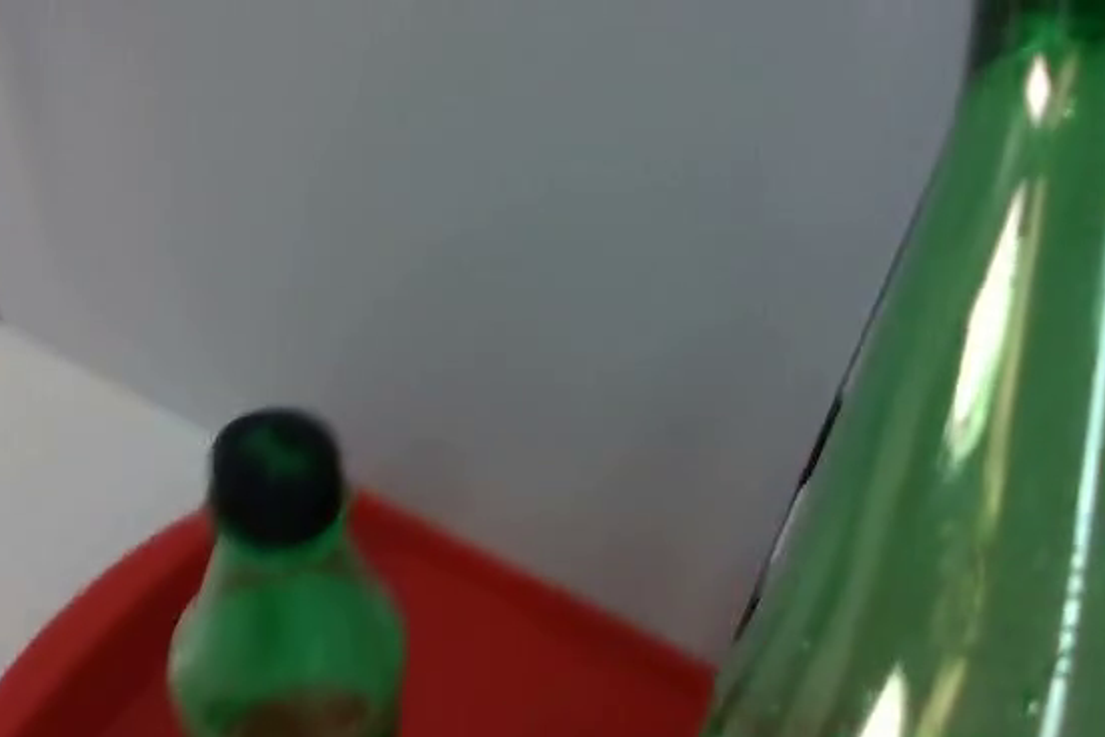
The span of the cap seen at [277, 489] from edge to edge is 2.9 centimeters.
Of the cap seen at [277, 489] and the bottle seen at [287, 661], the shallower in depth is the cap.
